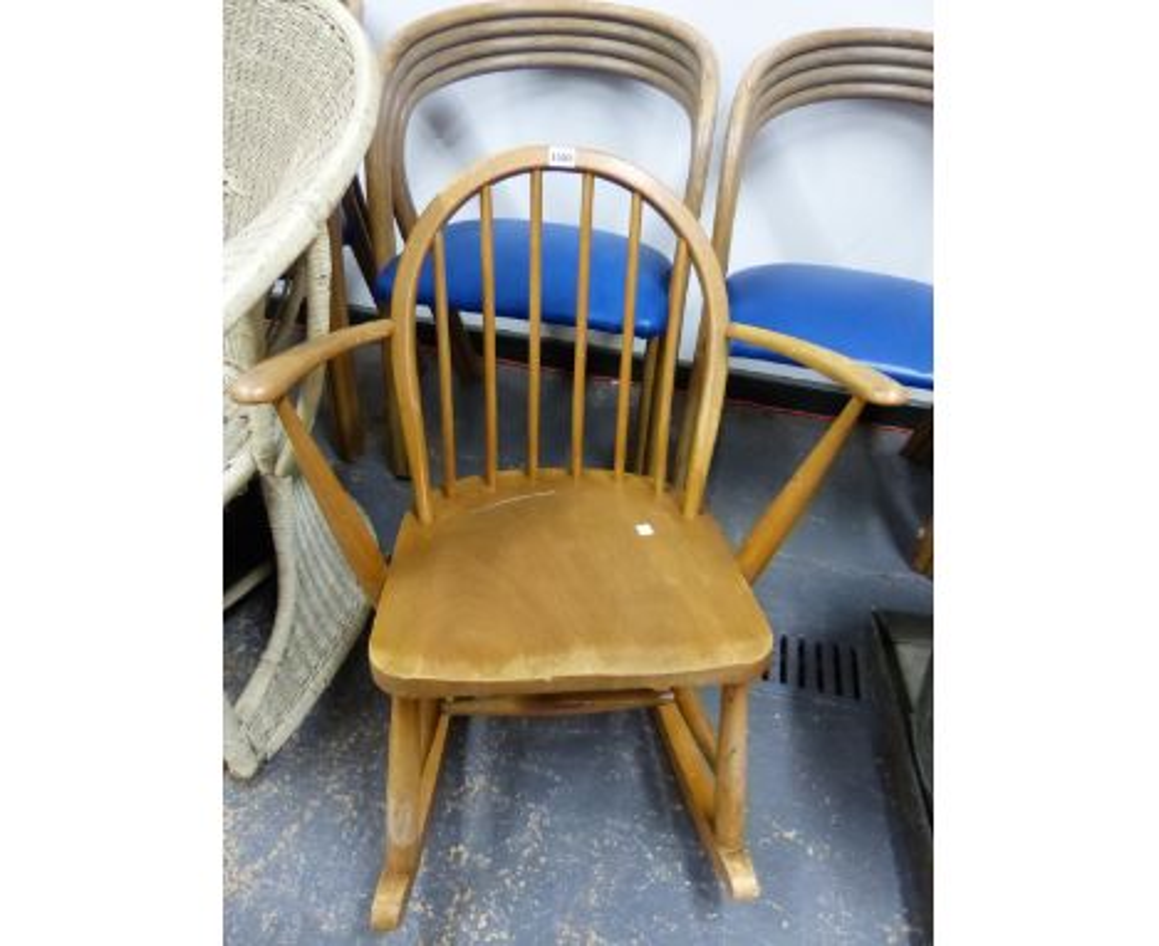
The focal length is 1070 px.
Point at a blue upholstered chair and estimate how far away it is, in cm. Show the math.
Position in the image: (828, 288)
Opposite edges: (820, 33), (840, 352)
Span in pixels = sqrt((840 - 820)^2 + (352 - 33)^2) = 320 px
Actual span ≈ 46.7 cm
Depth = focal length * actual span / span in pixels = 1070 * 46.7 / 320 = 156.2 cm
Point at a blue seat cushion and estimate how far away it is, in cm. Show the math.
Position in the image: (551, 276)
Opposite edges: (390, 263), (667, 288)
Span in pixels = sqrt((667 - 390)^2 + (288 - 263)^2) = 278 px
Actual span ≈ 39.9 cm
Depth = focal length * actual span / span in pixels = 1070 * 39.9 / 278 = 153.6 cm
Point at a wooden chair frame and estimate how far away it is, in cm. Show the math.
Position in the image: (367, 563)
Opposite edges: (531, 147), (739, 897)
Span in pixels = sqrt((739 - 531)^2 + (897 - 147)^2) = 778 px
Actual span ≈ 86.9 cm
Depth = focal length * actual span / span in pixels = 1070 * 86.9 / 778 = 119.5 cm
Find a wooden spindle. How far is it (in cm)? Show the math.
Position in the image: (533, 325)
Opposite edges: (533, 479), (536, 172)
Span in pixels = sqrt((536 - 533)^2 + (479 - 172)^2) = 307 px
Actual span ≈ 36.4 cm
Depth = focal length * actual span / span in pixels = 1070 * 36.4 / 307 = 126.9 cm
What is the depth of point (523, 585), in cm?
114.6
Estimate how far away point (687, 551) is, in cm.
120.9
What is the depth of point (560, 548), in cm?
120.6
